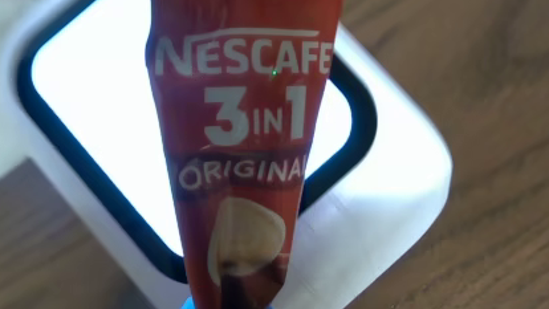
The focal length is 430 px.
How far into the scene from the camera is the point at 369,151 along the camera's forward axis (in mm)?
117

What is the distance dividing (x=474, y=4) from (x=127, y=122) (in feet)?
0.545

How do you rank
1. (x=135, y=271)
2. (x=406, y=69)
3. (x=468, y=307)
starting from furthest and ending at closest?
(x=406, y=69), (x=468, y=307), (x=135, y=271)

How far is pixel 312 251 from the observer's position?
11.6cm

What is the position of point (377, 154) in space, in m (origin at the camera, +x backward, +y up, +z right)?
(-0.117, 0.000, 0.027)

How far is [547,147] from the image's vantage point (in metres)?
0.175

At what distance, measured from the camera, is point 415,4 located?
0.208 m

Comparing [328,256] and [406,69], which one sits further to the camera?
[406,69]

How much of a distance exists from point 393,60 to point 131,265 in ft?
0.479

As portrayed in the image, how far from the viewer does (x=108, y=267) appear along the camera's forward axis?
0.184 metres

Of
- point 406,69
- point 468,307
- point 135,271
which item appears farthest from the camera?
point 406,69

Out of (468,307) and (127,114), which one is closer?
(127,114)

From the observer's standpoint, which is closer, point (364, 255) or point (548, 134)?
point (364, 255)

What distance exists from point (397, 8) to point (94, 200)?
0.540 feet

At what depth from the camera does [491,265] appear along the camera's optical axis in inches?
6.41

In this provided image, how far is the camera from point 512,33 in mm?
195

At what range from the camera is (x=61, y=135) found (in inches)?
4.35

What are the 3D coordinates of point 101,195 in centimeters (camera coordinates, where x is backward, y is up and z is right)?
(-10.8, -1.1, -4.5)

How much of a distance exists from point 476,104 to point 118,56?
0.472 ft

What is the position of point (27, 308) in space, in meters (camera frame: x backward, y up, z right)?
(-0.182, -0.070, -0.112)

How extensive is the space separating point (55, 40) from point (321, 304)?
0.108 metres

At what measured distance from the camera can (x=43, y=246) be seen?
192mm

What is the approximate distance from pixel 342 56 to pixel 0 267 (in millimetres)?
184
